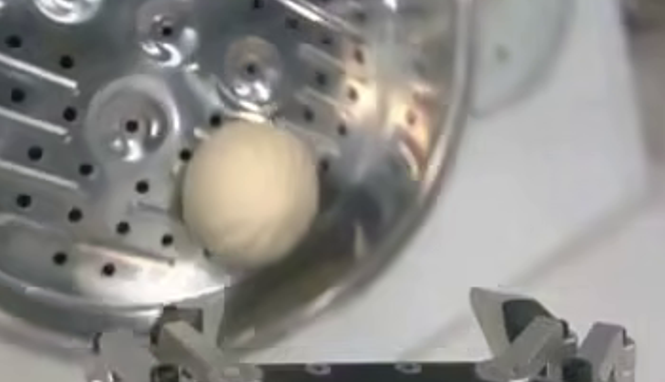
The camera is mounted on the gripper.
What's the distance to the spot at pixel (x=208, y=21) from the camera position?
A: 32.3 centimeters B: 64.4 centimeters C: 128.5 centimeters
A
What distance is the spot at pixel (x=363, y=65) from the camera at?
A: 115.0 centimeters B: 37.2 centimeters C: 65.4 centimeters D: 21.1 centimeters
B
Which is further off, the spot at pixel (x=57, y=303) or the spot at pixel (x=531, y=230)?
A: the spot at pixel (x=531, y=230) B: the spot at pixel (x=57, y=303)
A
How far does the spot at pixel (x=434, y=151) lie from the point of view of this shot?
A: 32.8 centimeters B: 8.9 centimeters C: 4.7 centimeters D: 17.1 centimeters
A
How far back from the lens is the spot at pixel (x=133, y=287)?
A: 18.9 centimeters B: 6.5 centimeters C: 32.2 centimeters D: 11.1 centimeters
C
